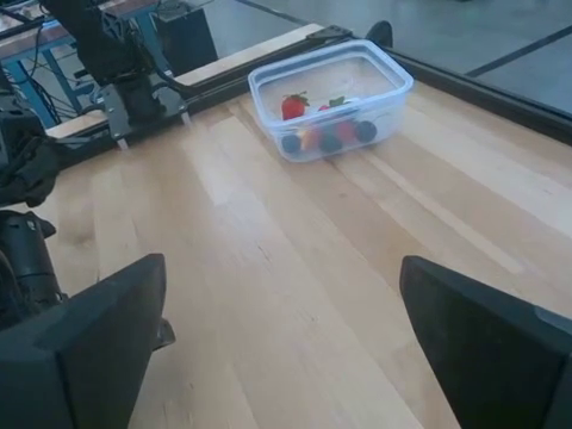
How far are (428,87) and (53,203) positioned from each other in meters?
0.55

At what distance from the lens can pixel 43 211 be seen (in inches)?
19.86

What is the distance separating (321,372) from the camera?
0.915 feet

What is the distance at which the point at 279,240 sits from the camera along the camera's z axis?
0.38m

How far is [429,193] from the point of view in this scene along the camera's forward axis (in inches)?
15.39

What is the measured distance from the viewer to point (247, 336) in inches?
12.24

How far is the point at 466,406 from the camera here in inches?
3.34

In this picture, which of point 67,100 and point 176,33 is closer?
point 176,33

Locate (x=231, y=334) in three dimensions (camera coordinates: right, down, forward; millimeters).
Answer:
(-45, 99, 315)

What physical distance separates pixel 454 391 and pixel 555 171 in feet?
1.22

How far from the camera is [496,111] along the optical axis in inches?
18.31

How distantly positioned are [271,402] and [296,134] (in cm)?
27.2

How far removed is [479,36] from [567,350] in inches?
121.34

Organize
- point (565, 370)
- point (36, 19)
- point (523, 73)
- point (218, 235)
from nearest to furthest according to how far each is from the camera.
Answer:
1. point (565, 370)
2. point (218, 235)
3. point (36, 19)
4. point (523, 73)

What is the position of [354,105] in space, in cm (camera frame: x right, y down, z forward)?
(6.9, -11.3, 40.4)

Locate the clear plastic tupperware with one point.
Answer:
(330, 88)

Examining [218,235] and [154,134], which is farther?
[154,134]

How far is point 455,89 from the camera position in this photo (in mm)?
508
